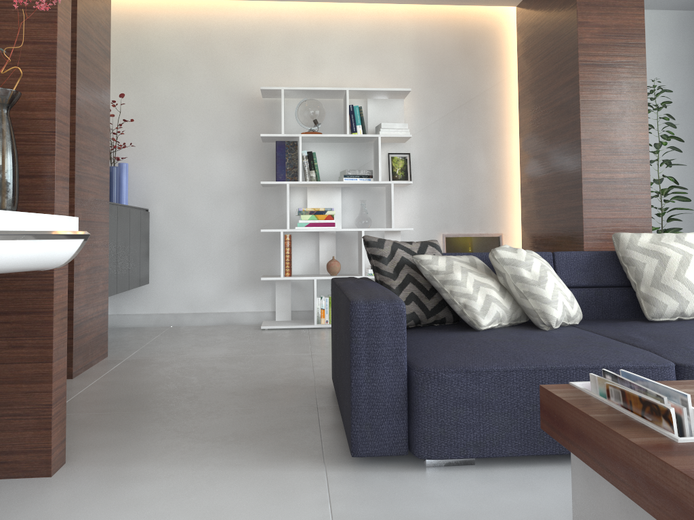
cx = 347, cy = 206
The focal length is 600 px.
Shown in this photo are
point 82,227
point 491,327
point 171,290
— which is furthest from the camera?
point 171,290

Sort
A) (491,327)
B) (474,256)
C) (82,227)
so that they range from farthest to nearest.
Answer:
1. (82,227)
2. (474,256)
3. (491,327)

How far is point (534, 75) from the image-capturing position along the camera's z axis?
453 centimetres

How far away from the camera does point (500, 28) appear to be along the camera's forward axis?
16.4ft

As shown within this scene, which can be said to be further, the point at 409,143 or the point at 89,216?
the point at 409,143

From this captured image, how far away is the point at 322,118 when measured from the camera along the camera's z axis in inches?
180

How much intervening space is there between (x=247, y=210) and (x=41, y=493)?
127 inches

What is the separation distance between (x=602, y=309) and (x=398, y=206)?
2313mm

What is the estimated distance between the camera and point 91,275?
3.23 m

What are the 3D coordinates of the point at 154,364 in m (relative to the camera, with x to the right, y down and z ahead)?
(-1.05, 0.86, 3.26)

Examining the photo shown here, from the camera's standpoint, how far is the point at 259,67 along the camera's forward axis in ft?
15.8

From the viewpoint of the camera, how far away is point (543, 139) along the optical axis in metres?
4.38

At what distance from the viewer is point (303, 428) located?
2.15 meters

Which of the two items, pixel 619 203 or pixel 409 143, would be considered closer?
pixel 619 203

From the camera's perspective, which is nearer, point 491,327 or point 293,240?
point 491,327

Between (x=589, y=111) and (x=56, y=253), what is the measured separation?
133 inches

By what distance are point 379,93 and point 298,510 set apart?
11.8 feet

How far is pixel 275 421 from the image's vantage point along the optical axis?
224 centimetres

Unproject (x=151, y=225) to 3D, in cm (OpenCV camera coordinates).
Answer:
(-153, 15, 469)

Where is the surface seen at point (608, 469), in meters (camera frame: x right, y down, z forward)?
(0.47, 0.48, 1.09)

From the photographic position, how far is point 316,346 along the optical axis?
12.3 feet

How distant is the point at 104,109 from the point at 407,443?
104 inches

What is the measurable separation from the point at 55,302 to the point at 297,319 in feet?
10.0
